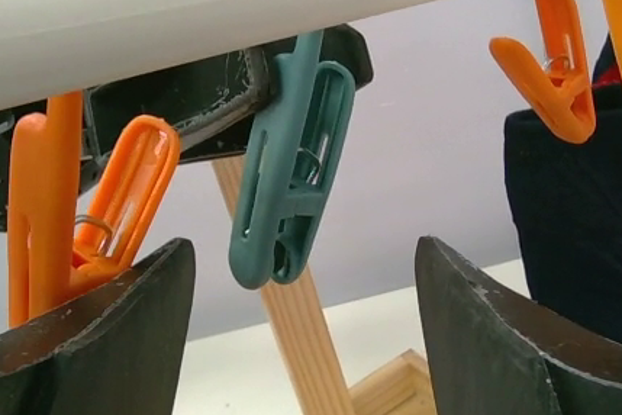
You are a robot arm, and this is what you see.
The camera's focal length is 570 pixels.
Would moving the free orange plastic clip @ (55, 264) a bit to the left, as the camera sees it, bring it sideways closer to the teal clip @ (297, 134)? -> no
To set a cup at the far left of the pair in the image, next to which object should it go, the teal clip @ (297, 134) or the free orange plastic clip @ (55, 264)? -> the free orange plastic clip
